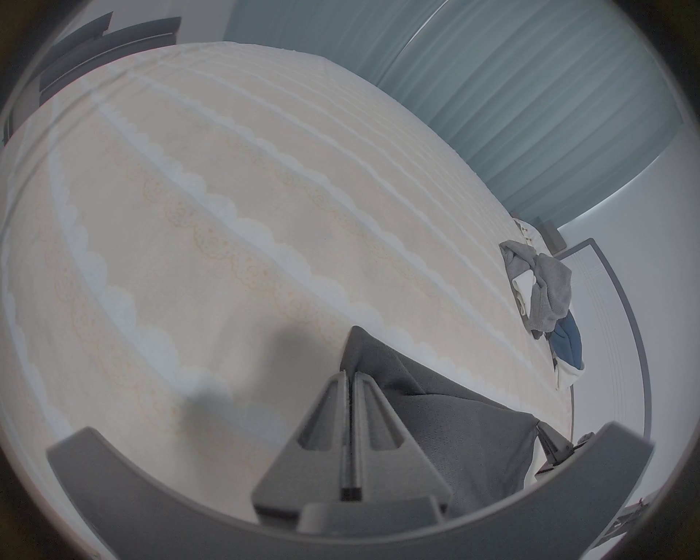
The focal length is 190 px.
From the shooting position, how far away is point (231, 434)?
5.9 cm

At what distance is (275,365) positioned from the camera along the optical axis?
0.082m

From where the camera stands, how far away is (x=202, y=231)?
3.46 inches

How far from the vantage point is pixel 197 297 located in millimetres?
76

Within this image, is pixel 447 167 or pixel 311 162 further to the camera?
pixel 447 167

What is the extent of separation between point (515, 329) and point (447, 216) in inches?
8.71

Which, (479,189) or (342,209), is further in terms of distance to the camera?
(479,189)

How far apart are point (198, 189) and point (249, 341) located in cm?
10.1

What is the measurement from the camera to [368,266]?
0.446 feet

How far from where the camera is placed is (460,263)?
21.5 centimetres

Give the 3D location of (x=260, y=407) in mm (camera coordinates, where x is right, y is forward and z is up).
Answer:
(-40, 71, -57)

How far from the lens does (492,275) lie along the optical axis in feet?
0.881

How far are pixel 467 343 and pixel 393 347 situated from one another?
9.9 cm

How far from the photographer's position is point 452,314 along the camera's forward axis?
165 millimetres

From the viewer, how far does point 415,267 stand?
16.3 cm

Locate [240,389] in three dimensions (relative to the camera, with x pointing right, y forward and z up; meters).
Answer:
(-0.048, 0.070, -0.049)

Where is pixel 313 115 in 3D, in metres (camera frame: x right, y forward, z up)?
(-0.048, 0.202, 0.223)

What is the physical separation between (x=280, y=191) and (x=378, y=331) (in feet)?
0.388

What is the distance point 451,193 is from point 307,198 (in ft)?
1.093

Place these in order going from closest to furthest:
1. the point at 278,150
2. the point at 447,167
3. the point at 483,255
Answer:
the point at 278,150
the point at 483,255
the point at 447,167

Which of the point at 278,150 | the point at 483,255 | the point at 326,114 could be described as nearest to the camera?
the point at 278,150

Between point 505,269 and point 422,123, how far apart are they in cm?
80.7

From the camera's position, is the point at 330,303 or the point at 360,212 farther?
the point at 360,212
